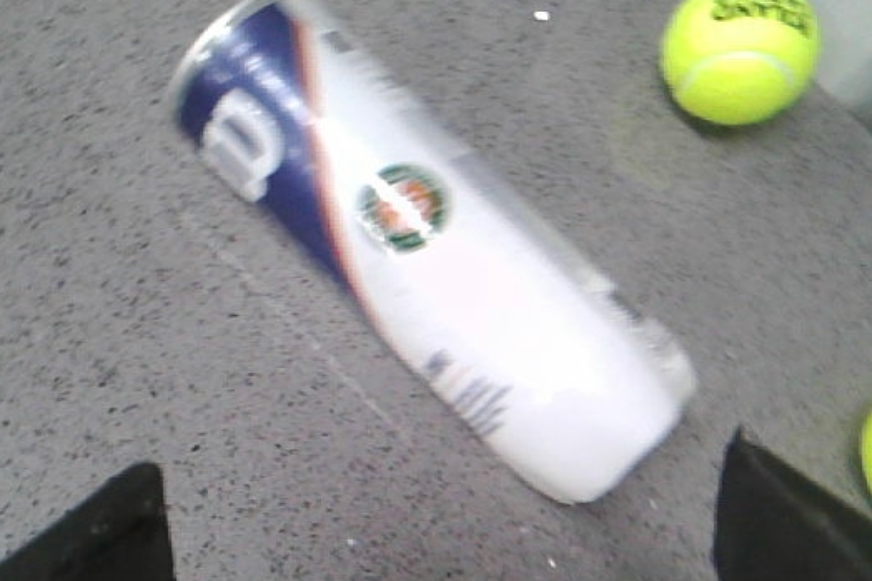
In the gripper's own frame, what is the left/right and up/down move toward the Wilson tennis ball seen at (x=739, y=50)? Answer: Shift 13.1 cm to the right and 4.2 cm up.
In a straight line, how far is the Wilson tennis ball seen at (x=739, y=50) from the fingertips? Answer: 31.1 cm away.
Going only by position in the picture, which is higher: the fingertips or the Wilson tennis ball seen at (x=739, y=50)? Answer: In the picture, the Wilson tennis ball seen at (x=739, y=50) appears higher than the fingertips.
